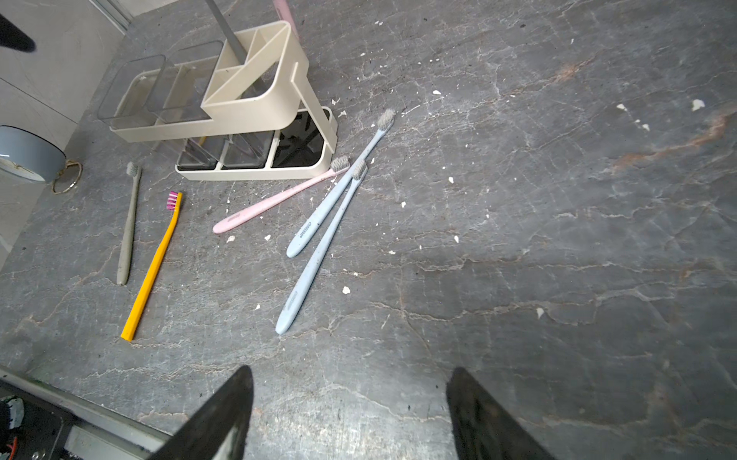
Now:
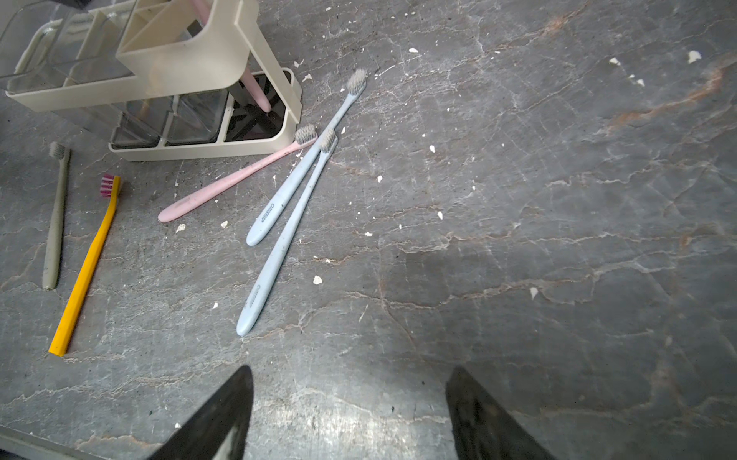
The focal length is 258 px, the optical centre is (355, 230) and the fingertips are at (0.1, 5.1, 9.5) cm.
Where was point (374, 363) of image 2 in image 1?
[393, 366]
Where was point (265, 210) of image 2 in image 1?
[303, 227]
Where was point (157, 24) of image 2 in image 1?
[232, 82]
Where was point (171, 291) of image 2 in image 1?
[220, 292]
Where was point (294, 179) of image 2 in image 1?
[329, 201]
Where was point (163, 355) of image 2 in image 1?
[212, 347]
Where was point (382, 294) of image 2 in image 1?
[402, 305]
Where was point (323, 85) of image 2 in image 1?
[356, 120]
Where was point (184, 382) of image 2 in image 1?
[229, 371]
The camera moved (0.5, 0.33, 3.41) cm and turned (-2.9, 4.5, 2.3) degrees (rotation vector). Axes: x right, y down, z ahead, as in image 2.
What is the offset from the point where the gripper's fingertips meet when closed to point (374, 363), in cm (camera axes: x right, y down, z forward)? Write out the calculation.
Same point in image 1: (393, 366)
Lens distortion: small
Corrected for the turn = (393, 366) rotated by (2.9, -4.5, -2.3) degrees = (377, 347)
Disparity in y = 347 - 363 = -16 px
Pixels from centre = 347 - 230 = 117 px
Depth = (focal length * move down - pixels from centre * move ahead) / disparity = (258 * 0.33 - 117 * 3.41) / (-16) = (85.14 - 398.97) / (-16) = -313.83 / (-16) = 19.6 cm
Right of the camera ~ 1.4 cm
Down from the camera ~ 9.4 cm
Offset = (right, down, depth) - fingertips = (1.4, 9.4, 19.6) - (0.1, 5.1, 9.5) = (1.3, 4.3, 10.1) cm
Is that point where the fingertips would close? no
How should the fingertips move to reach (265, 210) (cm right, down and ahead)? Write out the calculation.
Same point in image 1: (303, 227)
Lens distortion: small
Corrected for the turn = (303, 227) rotated by (2.9, -4.5, -2.3) degrees = (281, 216)
Disparity in x = 281 - 265 = 16 px
Pixels from centre = 281 - 355 = -74 px
Depth = (focal length * move right - pixels from centre * move ahead) / disparity = (258 * 0.5 - (-74) * 3.41) / 16 = (129 - (-252.34)) / 16 = 381.34 / 16 = 23.8 cm
Right of the camera = (x - centre x) * depth / focal length = (265 - 355) * 23.8 / 258 = -8.3 cm
Down from the camera = (y - centre y) * depth / focal length = (210 - 230) * 23.8 / 258 = -1.8 cm
Offset = (right, down, depth) - fingertips = (-8.3, -1.8, 23.8) - (0.1, 5.1, 9.5) = (-8.4, -6.9, 14.3) cm
Is that point where the fingertips would close? no
